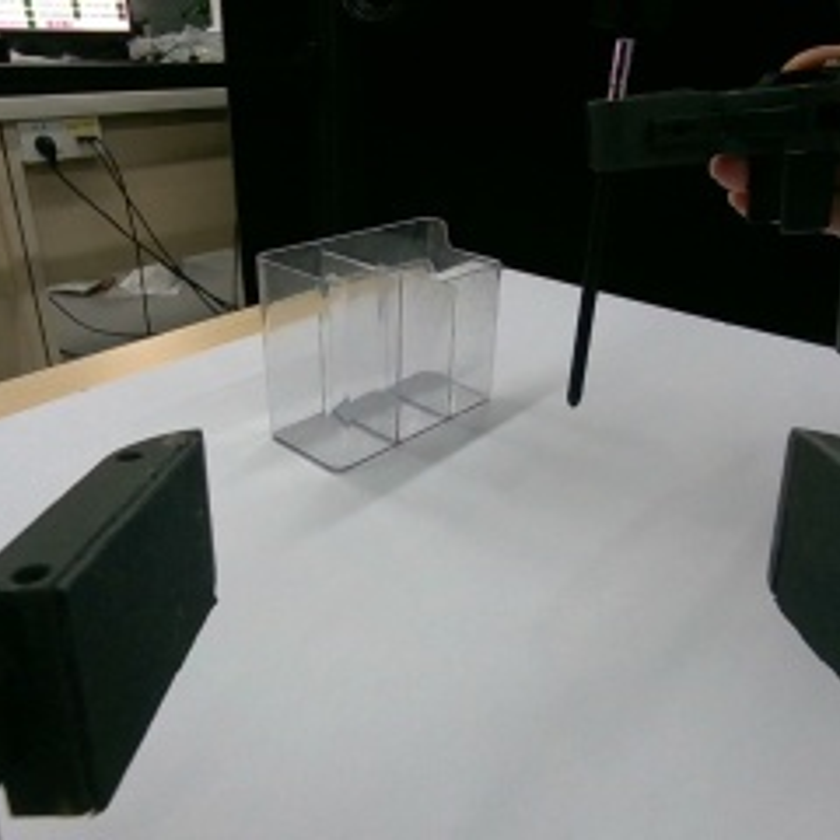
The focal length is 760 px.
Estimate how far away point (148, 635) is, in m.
0.081
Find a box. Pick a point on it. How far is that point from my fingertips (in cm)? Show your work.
Where the fingertips would meet: pixel (498, 470), depth: about 11.4 cm
Box: pixel (383, 341), depth: about 37.4 cm
Ahead = object depth - fingertip depth = 37.4 - 11.4 = 26.0 cm
Right of the fingertips: about -3.5 cm
Down from the fingertips: about -4.6 cm
Distance = sqrt(ahead^2 + right^2 + down^2) = sqrt(26.0^2 + (-3.5)^2 + (-4.6)^2) = 26.6 cm
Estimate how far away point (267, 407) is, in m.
0.449
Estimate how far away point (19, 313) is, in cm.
156.3
